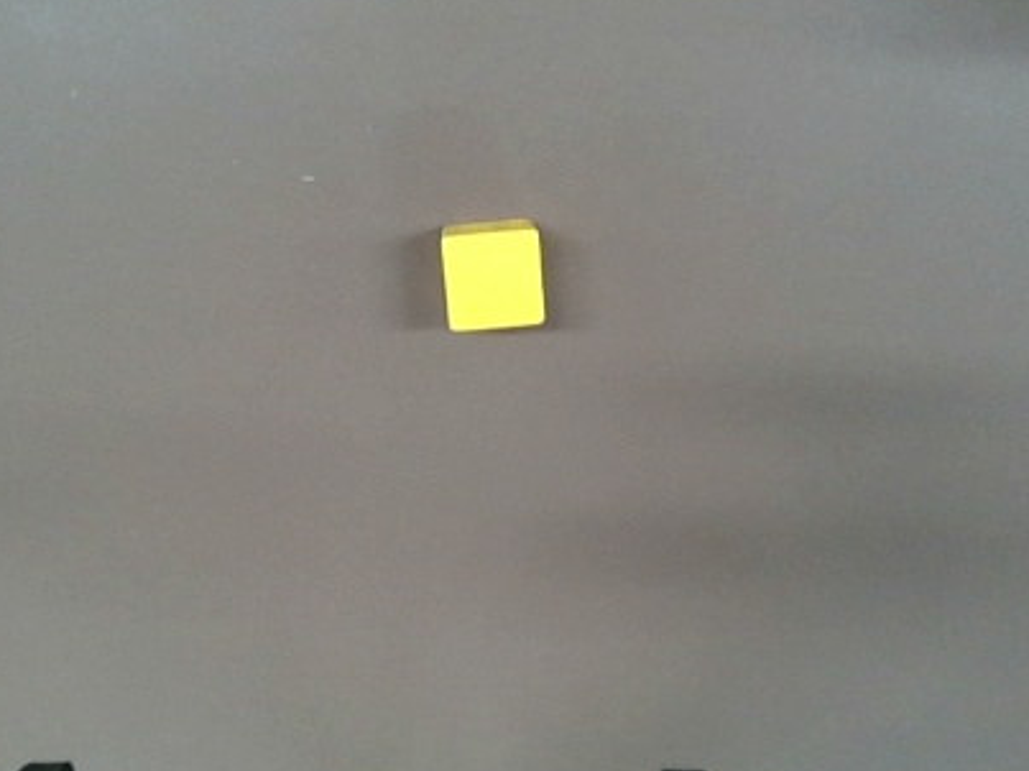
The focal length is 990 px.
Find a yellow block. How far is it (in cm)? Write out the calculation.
Location: (491, 259)
Endpoints: (488, 222), (497, 328)
Span in the image = sqrt((497 - 488)**2 + (328 - 222)**2) = 106 px
Actual span ~ 5.4 cm
Depth = focal length * actual span / span in the image = 990 * 5.4 / 106 = 50.4 cm
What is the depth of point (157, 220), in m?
0.544
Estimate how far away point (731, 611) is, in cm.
61.4
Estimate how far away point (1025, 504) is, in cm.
58.8
